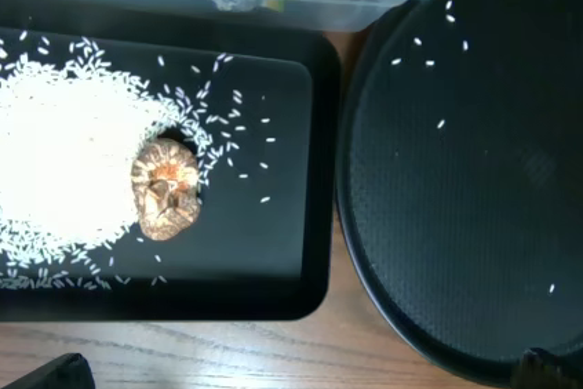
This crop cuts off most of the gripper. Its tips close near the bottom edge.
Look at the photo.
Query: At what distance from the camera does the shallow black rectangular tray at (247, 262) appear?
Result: 32.4 cm
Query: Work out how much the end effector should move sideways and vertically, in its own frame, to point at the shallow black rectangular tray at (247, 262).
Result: left 4.1 cm; down 10.0 cm
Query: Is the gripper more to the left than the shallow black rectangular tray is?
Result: no
